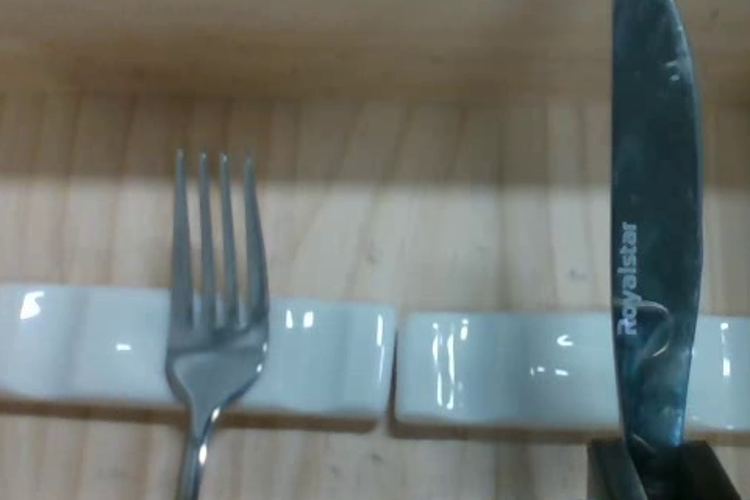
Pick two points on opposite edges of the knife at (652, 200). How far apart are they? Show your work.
Physical span ≈ 1.7 cm
Edges: (611, 200), (702, 200)
Apparent span = 702 − 611 = 91 px
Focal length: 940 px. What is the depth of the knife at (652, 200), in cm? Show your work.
Depth = focal length × physical span ÷ apparent span = 940 × 1.7 ÷ 91 = 17.6 cm
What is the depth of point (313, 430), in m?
0.256
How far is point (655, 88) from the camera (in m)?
0.175
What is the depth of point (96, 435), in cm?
25.4
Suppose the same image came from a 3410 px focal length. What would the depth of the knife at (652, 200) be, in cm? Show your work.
Depth = focal length × physical span ÷ apparent span = 3410 × 1.7 ÷ 91 = 63.7 cm
